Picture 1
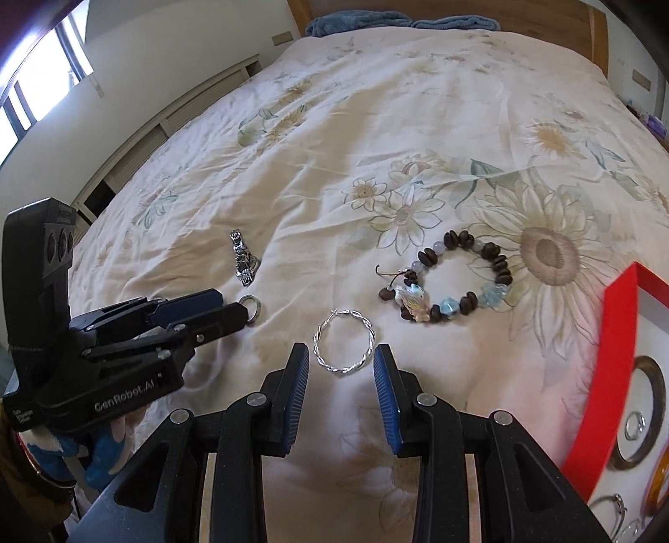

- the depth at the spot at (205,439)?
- roughly 6.2 centimetres
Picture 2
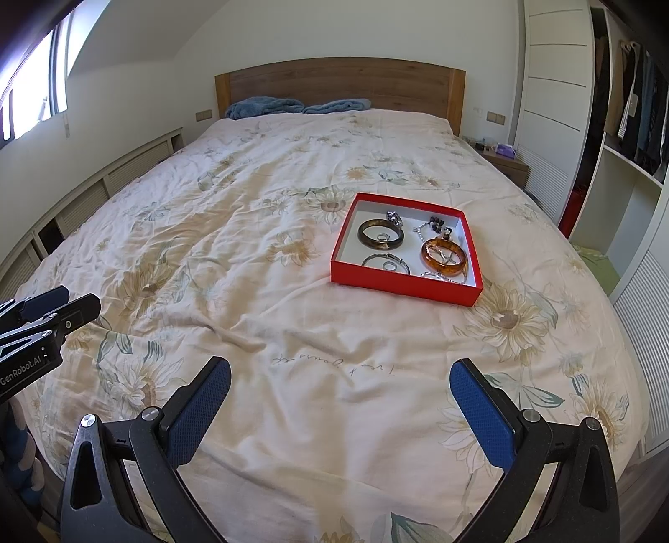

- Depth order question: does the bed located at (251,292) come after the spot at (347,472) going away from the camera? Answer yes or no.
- yes
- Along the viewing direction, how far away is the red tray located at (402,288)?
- roughly 32.9 centimetres
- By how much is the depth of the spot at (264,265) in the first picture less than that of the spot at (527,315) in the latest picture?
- 9.9 centimetres
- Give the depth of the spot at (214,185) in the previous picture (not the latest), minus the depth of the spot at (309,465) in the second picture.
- 10.6 centimetres
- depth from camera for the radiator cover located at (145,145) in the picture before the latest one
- roughly 96.8 centimetres
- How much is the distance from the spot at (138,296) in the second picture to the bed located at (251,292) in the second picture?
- roughly 21.6 centimetres
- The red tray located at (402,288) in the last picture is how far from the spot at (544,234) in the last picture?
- roughly 39.6 centimetres
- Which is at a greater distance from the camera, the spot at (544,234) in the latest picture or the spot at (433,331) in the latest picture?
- the spot at (544,234) in the latest picture
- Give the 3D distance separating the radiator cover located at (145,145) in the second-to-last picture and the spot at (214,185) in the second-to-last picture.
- roughly 132.6 centimetres
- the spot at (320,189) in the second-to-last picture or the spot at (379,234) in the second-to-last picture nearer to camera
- the spot at (379,234) in the second-to-last picture
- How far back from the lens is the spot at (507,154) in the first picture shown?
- roughly 19.2 centimetres
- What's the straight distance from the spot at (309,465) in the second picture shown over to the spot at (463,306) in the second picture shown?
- roughly 27.0 centimetres
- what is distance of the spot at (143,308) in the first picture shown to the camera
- roughly 14.5 centimetres
